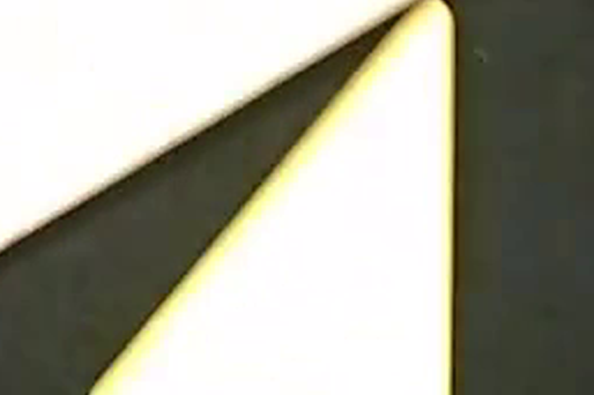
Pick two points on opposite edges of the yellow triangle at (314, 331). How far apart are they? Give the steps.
Actual size ≈ 4.4 cm
Endpoints: (140, 330), (452, 333)
Apparent size = sqrt((452 - 140)^2 + (333 - 330)^2) = 312 px
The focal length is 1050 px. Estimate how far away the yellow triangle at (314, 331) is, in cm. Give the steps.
Distance from the camera = focal length * actual size / apparent size = 1050 * 4.4 / 312 = 14.8 cm
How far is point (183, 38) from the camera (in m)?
0.130
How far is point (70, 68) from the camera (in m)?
0.131
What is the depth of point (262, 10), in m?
0.128
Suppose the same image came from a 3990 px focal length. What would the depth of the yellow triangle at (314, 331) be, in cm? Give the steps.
Distance from the camera = focal length * actual size / apparent size = 3990 * 4.4 / 312 = 56.3 cm
